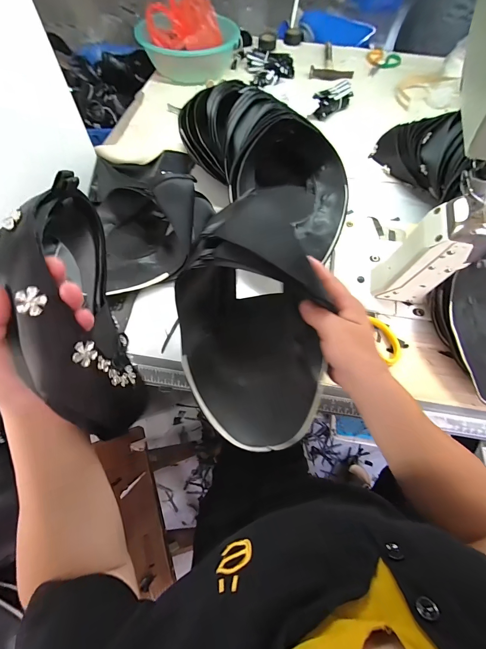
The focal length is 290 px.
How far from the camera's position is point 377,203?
636mm

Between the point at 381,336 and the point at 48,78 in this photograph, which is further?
the point at 48,78

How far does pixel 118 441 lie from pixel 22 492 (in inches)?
15.90

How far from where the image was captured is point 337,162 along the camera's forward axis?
45.0 centimetres

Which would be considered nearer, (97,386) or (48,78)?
(97,386)

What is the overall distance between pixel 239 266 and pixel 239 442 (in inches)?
6.86

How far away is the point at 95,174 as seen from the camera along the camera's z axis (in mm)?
714

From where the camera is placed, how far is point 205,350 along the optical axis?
35.1cm

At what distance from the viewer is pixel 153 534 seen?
592 millimetres

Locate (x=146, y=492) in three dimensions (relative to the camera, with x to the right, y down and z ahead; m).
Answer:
(-0.205, 0.358, 0.628)

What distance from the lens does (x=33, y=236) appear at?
0.22 meters

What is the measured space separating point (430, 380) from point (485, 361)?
0.07 meters

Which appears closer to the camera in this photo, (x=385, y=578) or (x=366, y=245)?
(x=385, y=578)

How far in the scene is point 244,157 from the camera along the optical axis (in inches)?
17.32

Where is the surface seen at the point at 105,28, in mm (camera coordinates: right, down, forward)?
(-902, -1934, 1923)

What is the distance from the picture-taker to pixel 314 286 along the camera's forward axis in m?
0.30

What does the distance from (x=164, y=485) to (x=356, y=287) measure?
91.0cm

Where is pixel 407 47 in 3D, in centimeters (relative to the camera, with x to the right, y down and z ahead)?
(64.5, -108.8, 115.6)

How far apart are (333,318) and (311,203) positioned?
0.26 meters

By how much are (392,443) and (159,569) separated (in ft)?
1.76

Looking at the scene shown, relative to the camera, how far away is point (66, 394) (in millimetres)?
237

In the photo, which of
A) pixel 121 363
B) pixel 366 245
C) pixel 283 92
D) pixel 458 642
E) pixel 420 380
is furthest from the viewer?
pixel 283 92

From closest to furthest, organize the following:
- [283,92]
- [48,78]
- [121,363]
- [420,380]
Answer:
[121,363]
[420,380]
[48,78]
[283,92]
